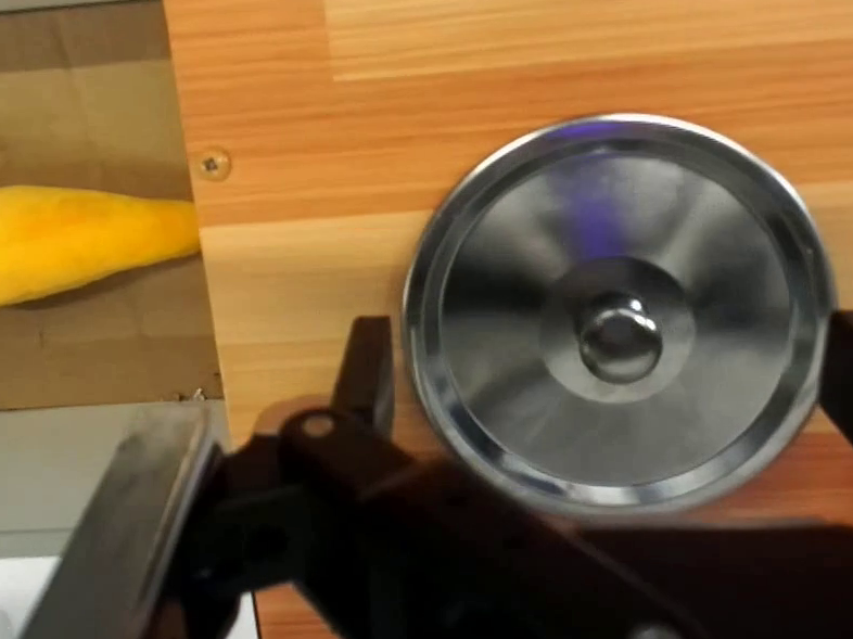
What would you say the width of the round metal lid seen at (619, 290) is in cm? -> About 9.9cm
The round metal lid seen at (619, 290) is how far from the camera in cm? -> About 18.5cm
